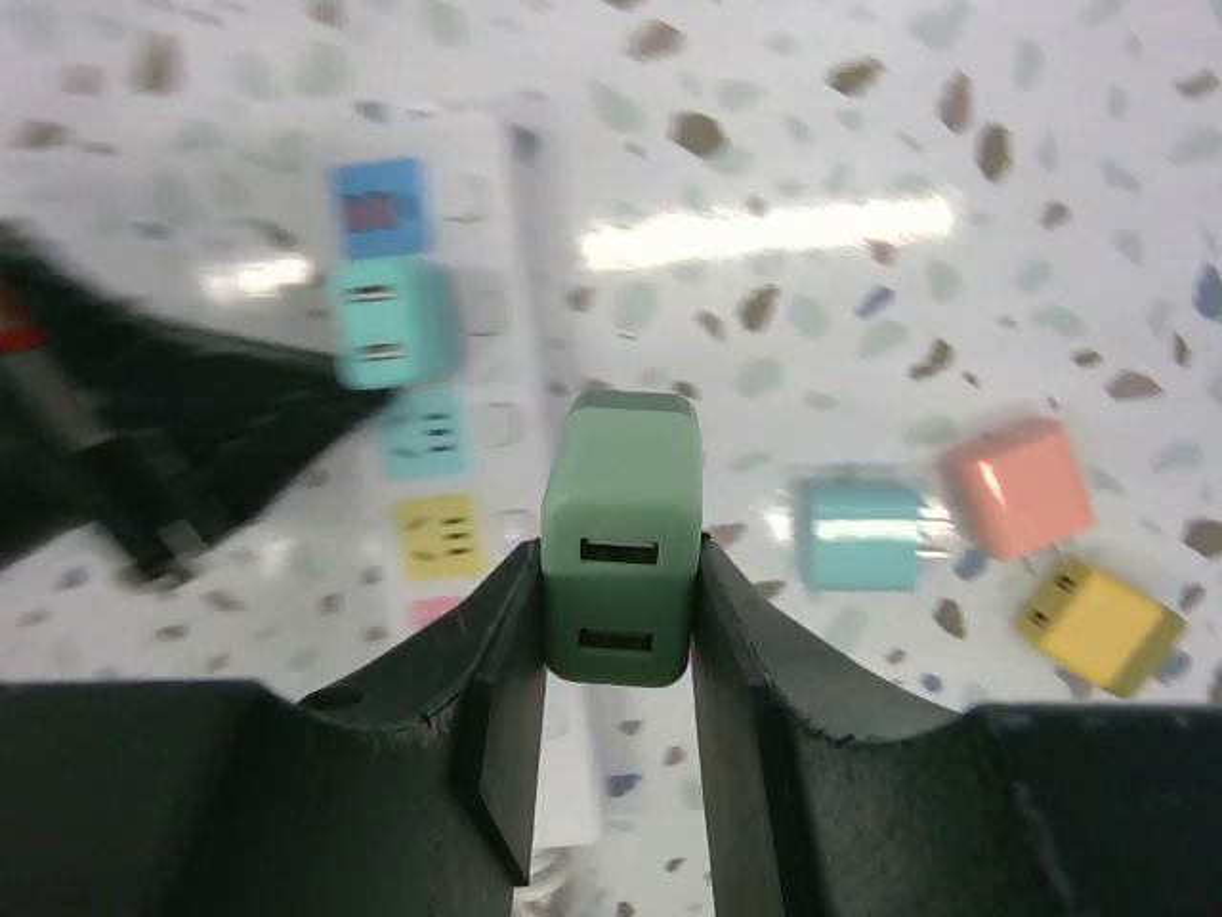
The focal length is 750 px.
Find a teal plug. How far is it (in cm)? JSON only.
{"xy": [621, 501], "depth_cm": 11.6}
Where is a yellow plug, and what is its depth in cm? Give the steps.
Location: (1083, 619)
Endpoints: (1037, 590), (1160, 664)
Apparent span = √((1160 - 1037)² + (664 - 590)²) = 144 px
Real span ≈ 5.5 cm
Distance from the camera = focal length × real span / apparent span = 750 × 5.5 / 144 = 28.6 cm
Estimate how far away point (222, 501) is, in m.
0.236
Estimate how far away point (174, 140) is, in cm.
30.2
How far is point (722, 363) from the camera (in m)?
0.308
